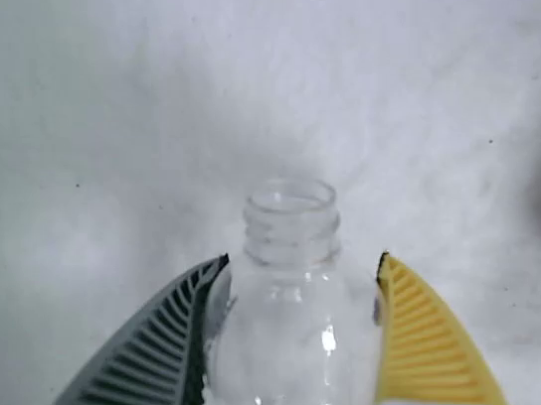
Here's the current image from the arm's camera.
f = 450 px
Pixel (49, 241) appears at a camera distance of 0.151 m.
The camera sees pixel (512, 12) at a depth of 0.128 m.
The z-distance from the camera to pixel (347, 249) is 0.146 m.
